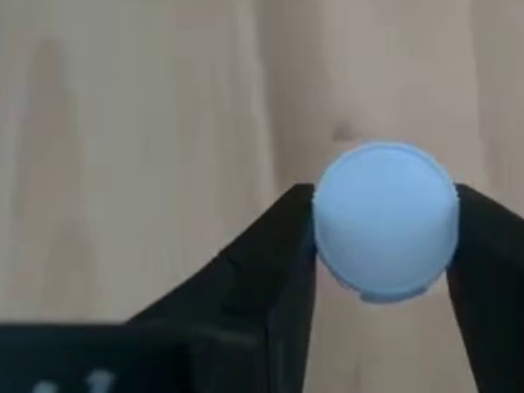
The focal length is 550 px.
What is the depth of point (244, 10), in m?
0.281
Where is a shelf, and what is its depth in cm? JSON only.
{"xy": [44, 68], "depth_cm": 26.6}
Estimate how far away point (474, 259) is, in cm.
8.6
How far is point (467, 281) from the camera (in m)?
0.088
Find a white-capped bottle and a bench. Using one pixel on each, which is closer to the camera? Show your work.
White-capped bottle: at (387, 219), depth: about 9.4 cm
Bench: at (496, 17), depth: about 35.0 cm
Compare the depths: 9.4 < 35.0
Answer: white-capped bottle
